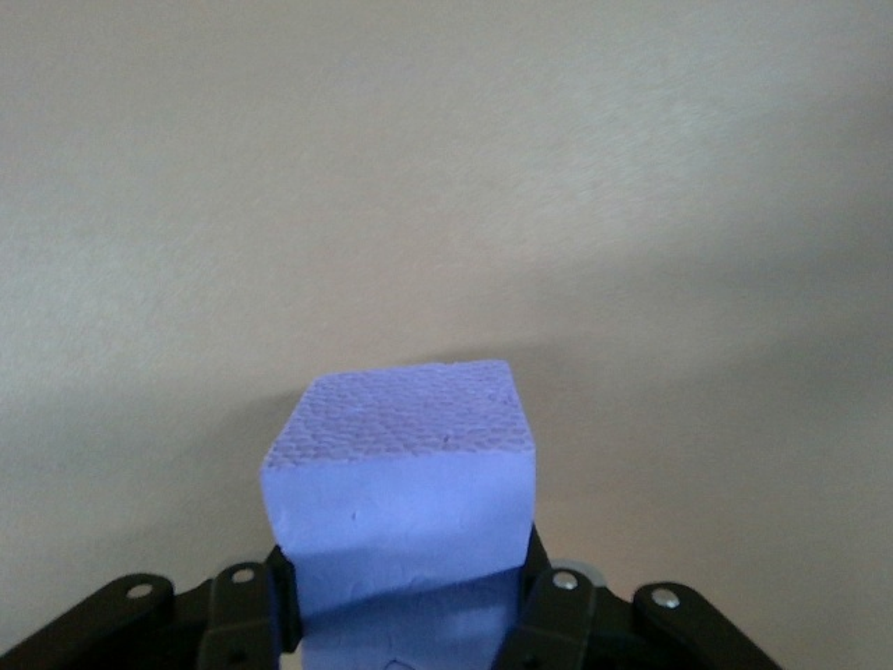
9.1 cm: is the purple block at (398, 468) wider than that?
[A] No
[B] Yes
A
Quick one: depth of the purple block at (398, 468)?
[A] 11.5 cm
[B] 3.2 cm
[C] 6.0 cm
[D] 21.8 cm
A
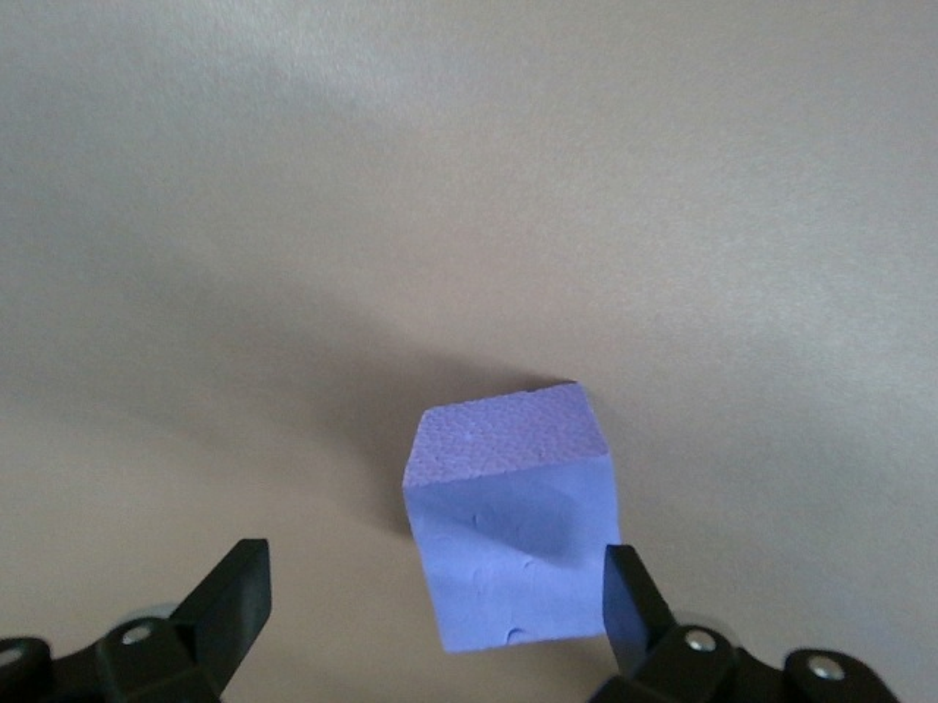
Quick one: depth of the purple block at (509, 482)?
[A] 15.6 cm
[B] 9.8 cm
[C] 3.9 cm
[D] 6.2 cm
A
